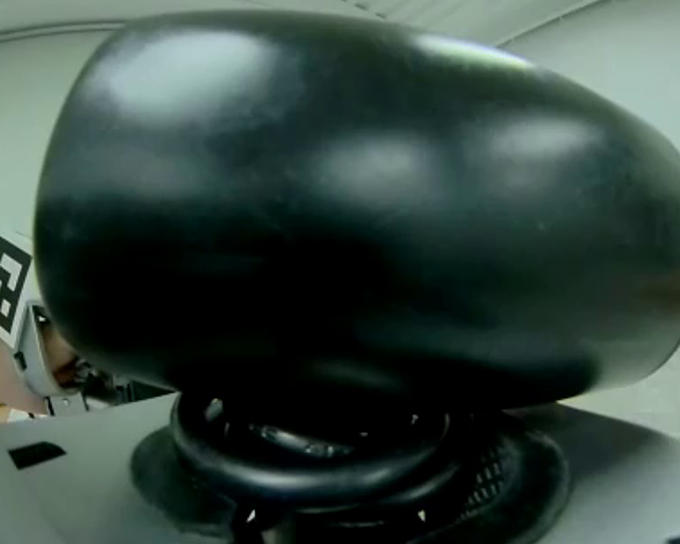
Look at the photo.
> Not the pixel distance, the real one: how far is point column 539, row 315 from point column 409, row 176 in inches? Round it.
2 inches
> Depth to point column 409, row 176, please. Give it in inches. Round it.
2 inches
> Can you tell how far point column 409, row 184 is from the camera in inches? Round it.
2 inches
